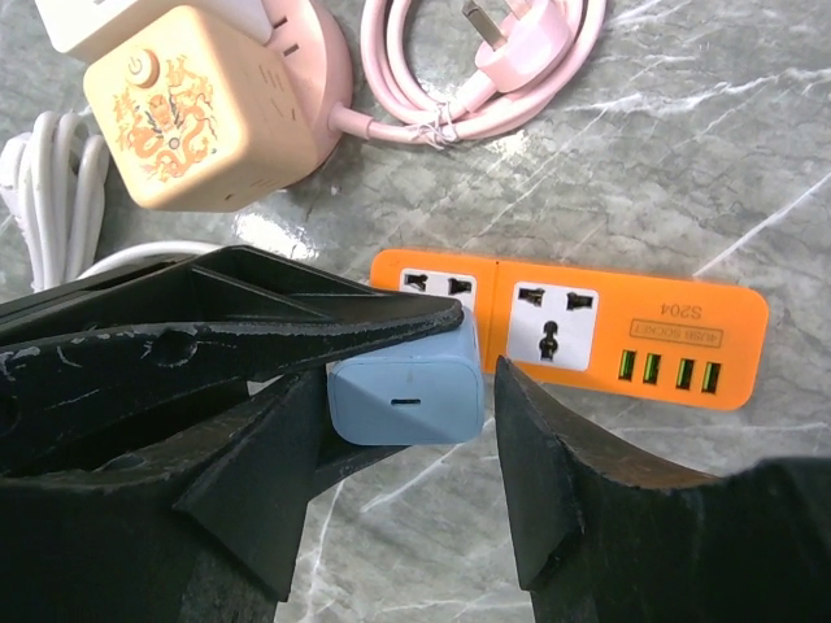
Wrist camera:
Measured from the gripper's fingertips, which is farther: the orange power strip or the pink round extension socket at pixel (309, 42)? The pink round extension socket
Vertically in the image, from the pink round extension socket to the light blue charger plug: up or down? Down
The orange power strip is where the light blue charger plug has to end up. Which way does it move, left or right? Right
